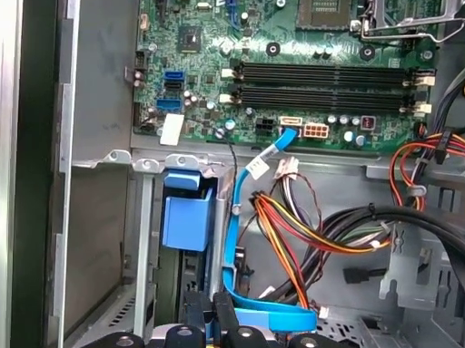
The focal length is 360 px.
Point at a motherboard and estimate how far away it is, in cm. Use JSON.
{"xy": [263, 41], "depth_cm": 30.7}
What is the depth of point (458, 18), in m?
0.256
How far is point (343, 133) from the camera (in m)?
0.298
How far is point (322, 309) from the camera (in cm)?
32.0
